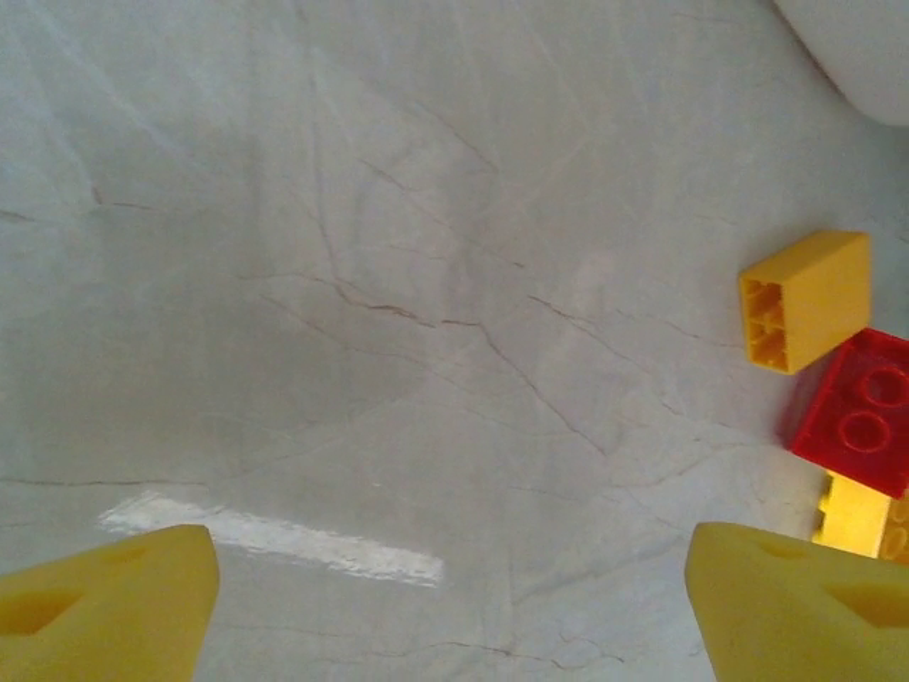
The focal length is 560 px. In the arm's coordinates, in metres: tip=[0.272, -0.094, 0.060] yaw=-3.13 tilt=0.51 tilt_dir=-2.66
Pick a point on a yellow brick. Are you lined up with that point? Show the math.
Yellow brick: pixel (806, 297)
Where the gripper would land: (366, 455)
Gap right in the picture ≈ 0.127 m
Gap up in the picture ≈ 0.031 m
Picture right, in the arm's axes = (cos(yaw), sin(yaw)) = (cos(-3.13), sin(-3.13)) = (-1.000, -0.012)
Picture up, in the arm's axes = (-sin(yaw), cos(yaw)) = (0.012, -1.000)
Move = gap right × picture right + gap up × picture up = 0.127 × (-1.000, -0.012) + 0.031 × (0.012, -1.000) = (-0.127, -0.033) m
Target = tip + move = (0.272, -0.094) + (-0.127, -0.033) = (0.145, -0.127) m
Length of the move = √((-0.127)² + (-0.033)²) = 0.131 m
Lined up (within 0.02 m)? 0.131 ≥ 0.02, so no
